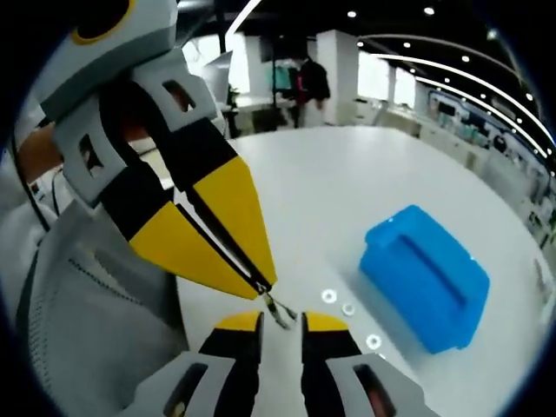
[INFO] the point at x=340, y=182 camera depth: 0.36 meters.
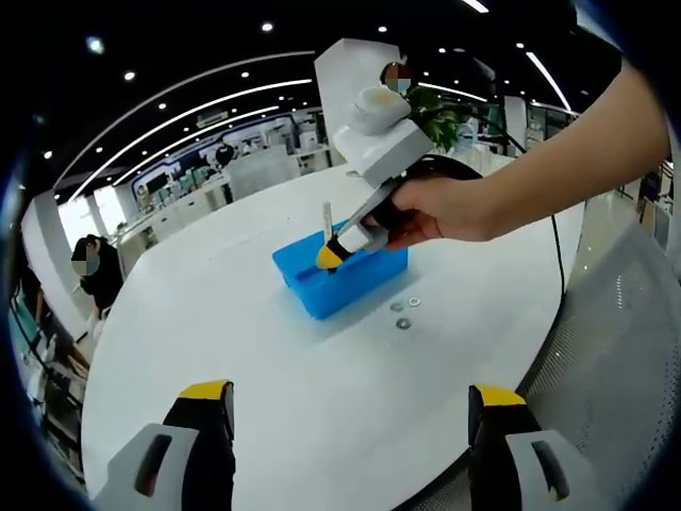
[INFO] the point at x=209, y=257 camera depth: 0.49 meters.
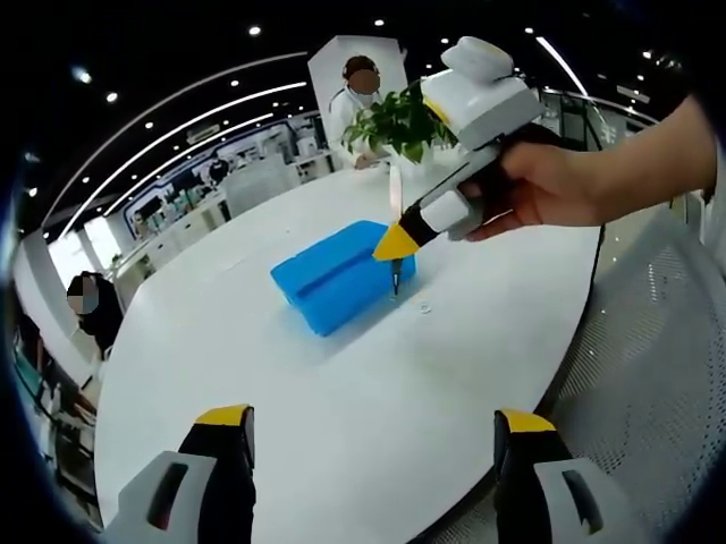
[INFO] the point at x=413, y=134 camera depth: 0.57 meters.
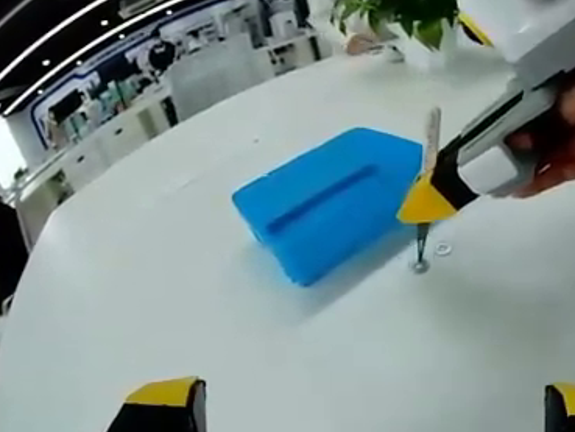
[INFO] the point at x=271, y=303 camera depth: 0.27 meters.
